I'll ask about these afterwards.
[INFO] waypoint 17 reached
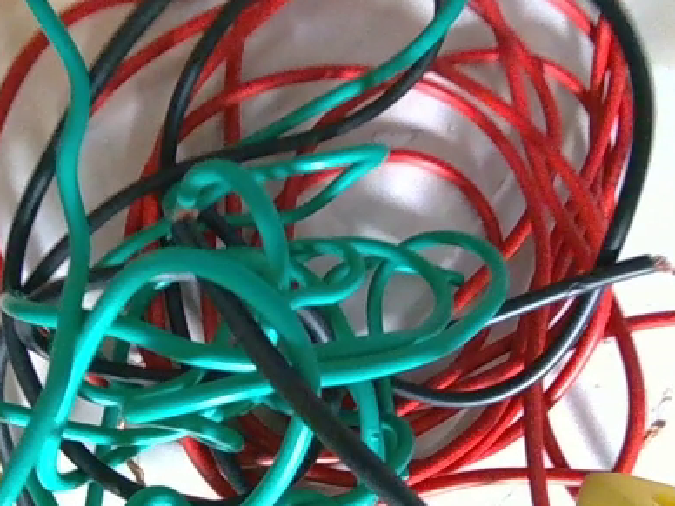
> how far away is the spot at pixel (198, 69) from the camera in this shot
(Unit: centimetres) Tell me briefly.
13.3 cm or so.
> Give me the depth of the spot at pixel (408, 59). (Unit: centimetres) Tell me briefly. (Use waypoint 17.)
Roughly 14.0 cm from the viewpoint.
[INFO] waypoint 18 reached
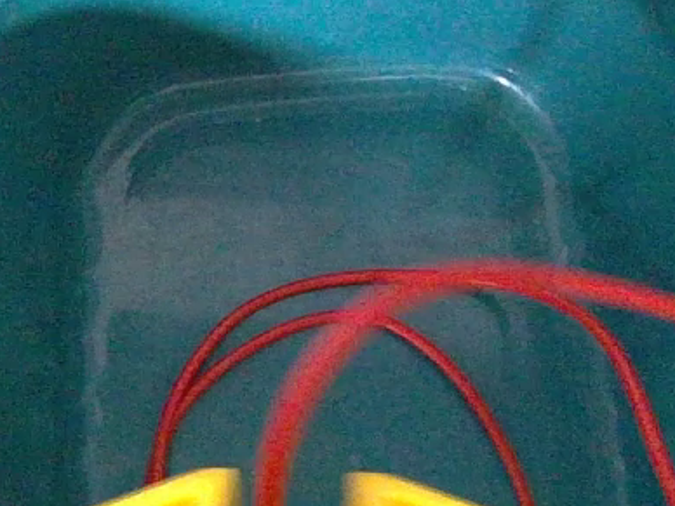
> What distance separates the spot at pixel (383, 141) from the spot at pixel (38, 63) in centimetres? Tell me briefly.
Estimated: 9.4 cm.
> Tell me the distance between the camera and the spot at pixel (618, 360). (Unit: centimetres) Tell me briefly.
17.4 cm from the camera.
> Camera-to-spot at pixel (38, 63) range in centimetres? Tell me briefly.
Close to 14.7 cm.
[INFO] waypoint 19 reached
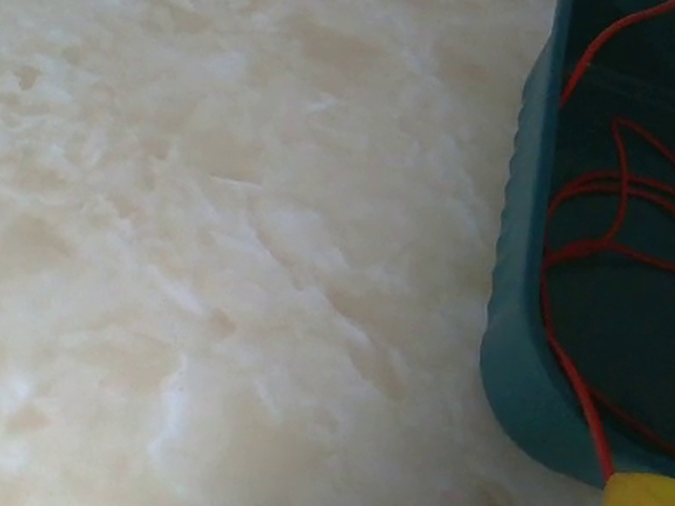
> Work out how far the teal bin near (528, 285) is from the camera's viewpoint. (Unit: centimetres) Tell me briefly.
Looks like 22.7 cm.
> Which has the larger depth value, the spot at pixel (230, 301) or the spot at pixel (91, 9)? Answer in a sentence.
The spot at pixel (91, 9) is the more distant one.
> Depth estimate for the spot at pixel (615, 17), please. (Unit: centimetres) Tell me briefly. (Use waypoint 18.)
Around 16.0 cm.
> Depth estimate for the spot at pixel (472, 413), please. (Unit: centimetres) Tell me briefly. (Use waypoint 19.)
27.4 cm.
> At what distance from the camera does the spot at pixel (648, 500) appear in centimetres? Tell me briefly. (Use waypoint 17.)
8.3 cm from the camera.
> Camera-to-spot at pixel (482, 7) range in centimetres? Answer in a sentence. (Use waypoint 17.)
I'd say 15.8 cm.
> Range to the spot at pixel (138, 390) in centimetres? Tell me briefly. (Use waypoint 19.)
24.5 cm or so.
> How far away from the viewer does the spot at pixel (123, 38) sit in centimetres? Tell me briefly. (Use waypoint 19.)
Depth: 32.1 cm.
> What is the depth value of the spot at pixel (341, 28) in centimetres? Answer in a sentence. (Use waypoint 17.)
That's 15.4 cm.
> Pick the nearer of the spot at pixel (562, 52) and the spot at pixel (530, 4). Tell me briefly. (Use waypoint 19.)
the spot at pixel (562, 52)
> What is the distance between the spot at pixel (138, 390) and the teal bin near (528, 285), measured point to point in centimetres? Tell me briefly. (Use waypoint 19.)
Roughly 14.1 cm.
